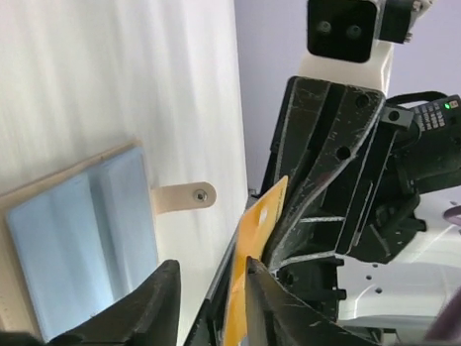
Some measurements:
Should you shift left or right to be lined up with the yellow card at pixel (257, 222)? right
What's the along-axis gap between the gripper tips and the yellow card at pixel (257, 222)? 23 mm
